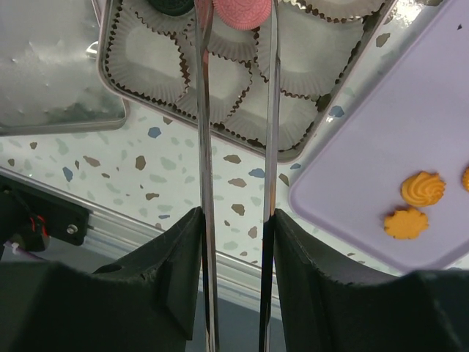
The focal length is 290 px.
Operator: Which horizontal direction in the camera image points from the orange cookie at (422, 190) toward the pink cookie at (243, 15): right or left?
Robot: Left.
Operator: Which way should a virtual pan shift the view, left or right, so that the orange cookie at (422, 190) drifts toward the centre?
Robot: Right.
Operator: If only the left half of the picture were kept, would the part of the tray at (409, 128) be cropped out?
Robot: Yes.
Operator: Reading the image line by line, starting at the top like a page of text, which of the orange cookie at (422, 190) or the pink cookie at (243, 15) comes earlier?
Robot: The pink cookie.
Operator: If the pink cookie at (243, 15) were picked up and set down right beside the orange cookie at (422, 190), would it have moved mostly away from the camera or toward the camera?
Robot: Away from the camera.
